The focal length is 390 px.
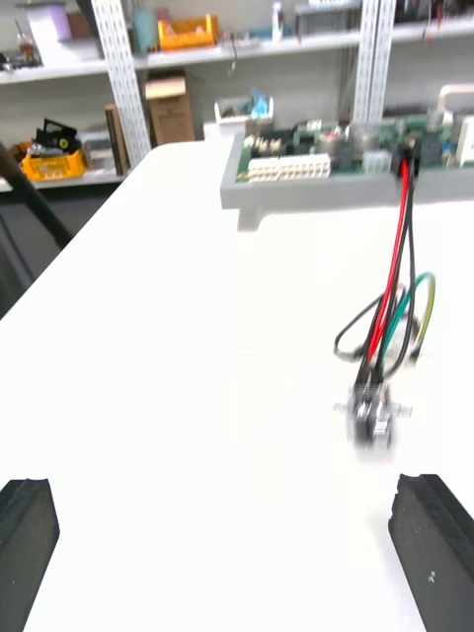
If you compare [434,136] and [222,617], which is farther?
[434,136]

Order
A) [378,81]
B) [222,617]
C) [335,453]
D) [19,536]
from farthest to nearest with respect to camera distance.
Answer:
[378,81]
[335,453]
[222,617]
[19,536]

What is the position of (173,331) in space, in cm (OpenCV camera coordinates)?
(-5.9, 1.7, 38.2)

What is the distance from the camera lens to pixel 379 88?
83.36 inches

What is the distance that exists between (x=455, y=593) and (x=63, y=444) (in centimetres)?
28.1

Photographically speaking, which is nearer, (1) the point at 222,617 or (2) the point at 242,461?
(1) the point at 222,617

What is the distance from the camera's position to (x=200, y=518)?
0.237 m

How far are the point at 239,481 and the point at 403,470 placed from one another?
107mm

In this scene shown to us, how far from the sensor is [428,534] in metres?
0.081

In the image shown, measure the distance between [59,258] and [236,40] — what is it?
217.1 cm

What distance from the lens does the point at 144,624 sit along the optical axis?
0.196 m

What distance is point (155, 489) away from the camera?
256 mm

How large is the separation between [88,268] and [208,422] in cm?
29.8

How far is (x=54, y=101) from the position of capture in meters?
2.527

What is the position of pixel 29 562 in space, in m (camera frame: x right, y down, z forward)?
(-0.045, 0.055, 0.084)

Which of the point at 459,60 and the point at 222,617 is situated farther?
the point at 459,60

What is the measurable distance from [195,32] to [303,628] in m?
2.673

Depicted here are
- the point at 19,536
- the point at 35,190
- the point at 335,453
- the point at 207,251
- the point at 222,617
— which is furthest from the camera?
the point at 35,190

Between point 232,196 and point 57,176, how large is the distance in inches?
103.40

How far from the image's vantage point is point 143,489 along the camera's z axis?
0.839 feet

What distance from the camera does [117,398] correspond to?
1.056 feet

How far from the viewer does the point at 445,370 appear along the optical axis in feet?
1.012

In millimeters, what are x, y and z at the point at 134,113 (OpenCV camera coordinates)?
(-578, -1179, 2247)
